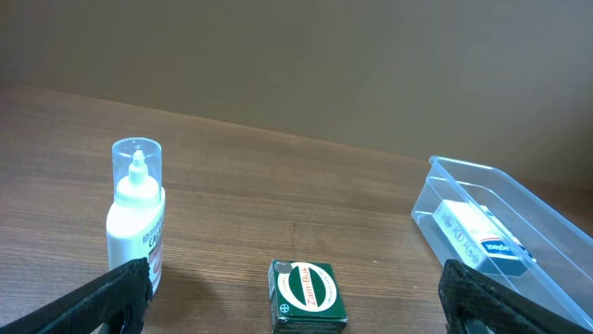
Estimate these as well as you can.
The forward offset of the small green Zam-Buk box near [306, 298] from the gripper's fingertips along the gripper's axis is 112 mm.
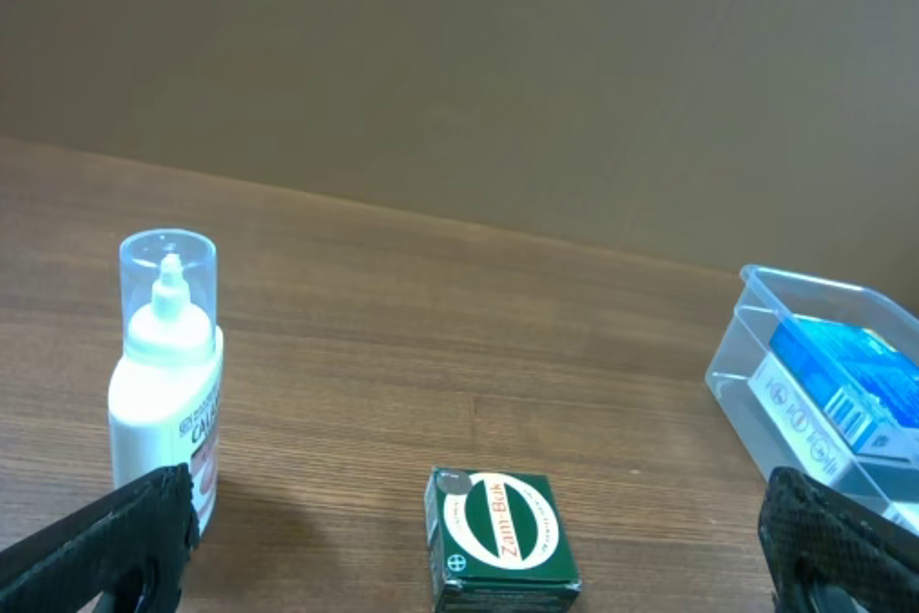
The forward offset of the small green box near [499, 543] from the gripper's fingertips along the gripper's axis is 113 mm.
